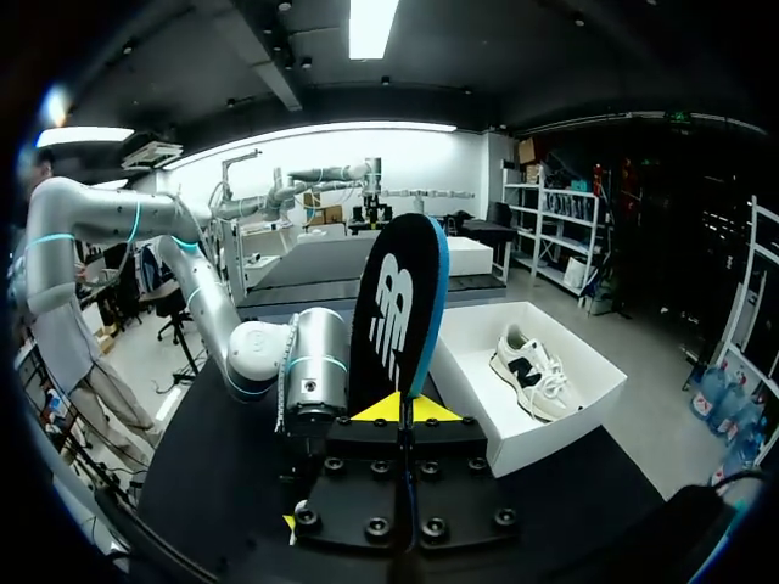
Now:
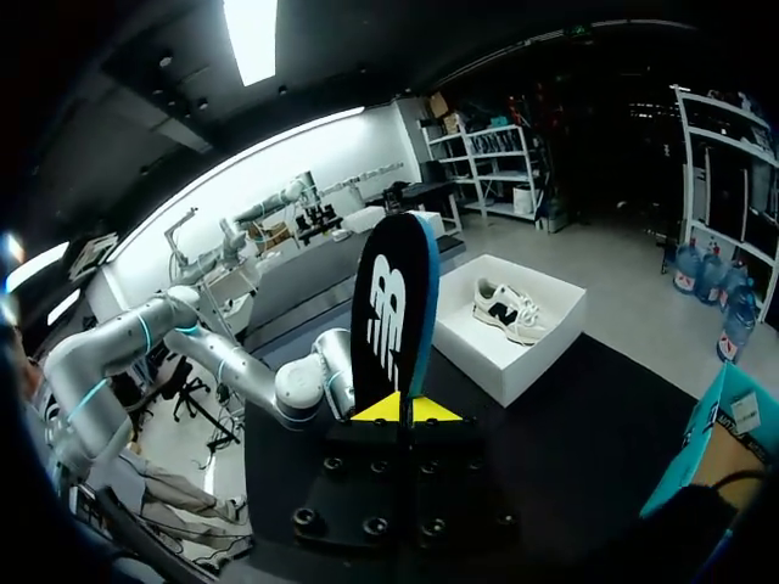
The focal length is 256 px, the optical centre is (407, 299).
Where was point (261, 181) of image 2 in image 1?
[334, 159]
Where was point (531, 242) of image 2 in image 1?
[569, 316]
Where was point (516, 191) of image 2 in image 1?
[572, 261]
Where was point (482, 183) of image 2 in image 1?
[542, 242]
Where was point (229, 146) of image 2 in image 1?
[317, 114]
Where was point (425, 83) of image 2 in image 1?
[521, 125]
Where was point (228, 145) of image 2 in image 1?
[316, 113]
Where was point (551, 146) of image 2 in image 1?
[619, 228]
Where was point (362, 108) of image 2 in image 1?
[453, 128]
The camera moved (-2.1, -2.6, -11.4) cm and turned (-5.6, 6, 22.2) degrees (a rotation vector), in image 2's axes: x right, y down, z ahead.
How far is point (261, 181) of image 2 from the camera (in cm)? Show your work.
In image 1: (334, 159)
Lens distortion: too large to triangulate
Estimated depth ≈ 348.5 cm
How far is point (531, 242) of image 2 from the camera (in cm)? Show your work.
In image 1: (569, 316)
Lens distortion: too large to triangulate
Estimated depth ≈ 272.9 cm
